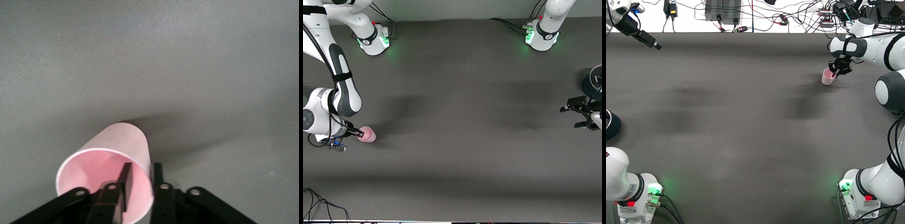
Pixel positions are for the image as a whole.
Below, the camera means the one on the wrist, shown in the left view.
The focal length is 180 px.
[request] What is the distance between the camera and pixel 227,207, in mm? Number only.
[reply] 96
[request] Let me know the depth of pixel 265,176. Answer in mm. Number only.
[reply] 237
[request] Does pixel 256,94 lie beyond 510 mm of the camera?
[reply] No
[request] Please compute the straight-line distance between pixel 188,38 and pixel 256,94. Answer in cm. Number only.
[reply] 10.3
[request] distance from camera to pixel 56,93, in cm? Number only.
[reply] 20.2
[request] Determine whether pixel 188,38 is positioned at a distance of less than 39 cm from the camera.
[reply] Yes
